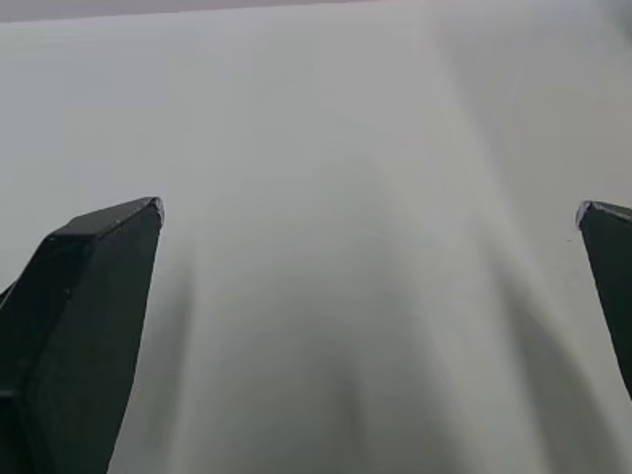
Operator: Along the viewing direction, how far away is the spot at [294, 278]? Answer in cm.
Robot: It's roughly 13.7 cm from the lens.
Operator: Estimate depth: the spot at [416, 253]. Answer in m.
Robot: The camera is 0.144 m from the spot at [416, 253].
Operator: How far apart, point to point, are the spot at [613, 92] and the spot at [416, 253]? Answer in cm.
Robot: roughly 10.0 cm
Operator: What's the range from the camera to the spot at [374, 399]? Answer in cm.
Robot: The spot at [374, 399] sits about 11.9 cm away.
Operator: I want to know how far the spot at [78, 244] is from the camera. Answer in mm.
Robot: That's 77 mm.
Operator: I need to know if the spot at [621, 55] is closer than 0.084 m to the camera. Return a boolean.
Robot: False
